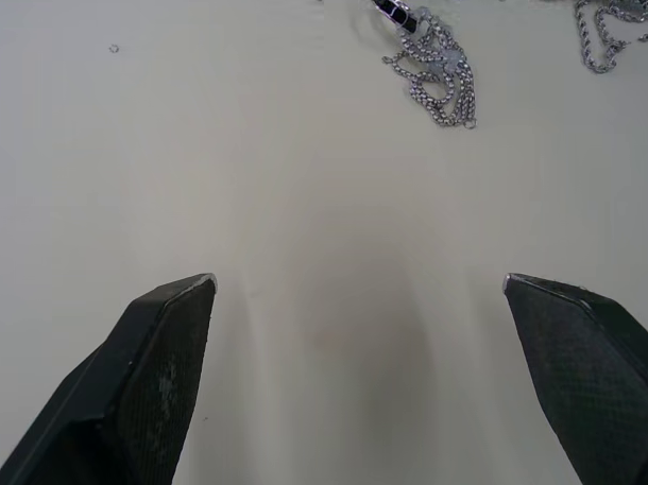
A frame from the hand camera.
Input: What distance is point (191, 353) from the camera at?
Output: Close to 3.3 in.
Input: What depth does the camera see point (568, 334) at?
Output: The camera is 2.9 in from point (568, 334).
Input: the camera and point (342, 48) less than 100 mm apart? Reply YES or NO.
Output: NO
